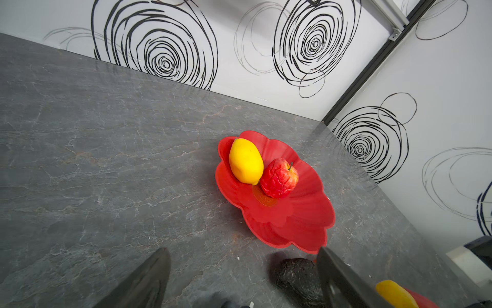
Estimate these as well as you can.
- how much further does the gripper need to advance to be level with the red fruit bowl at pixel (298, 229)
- Approx. 6.4 inches
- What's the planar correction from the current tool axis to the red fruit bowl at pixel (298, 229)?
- 4.0 inches to the right and 6.5 inches down
